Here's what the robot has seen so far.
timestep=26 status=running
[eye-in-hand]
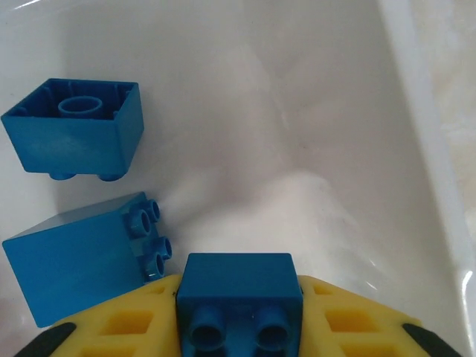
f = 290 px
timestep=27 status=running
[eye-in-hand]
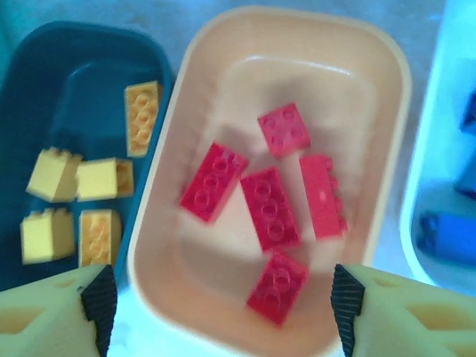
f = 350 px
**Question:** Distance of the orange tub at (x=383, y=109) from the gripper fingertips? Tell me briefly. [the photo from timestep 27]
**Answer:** I estimate 22.0 centimeters.

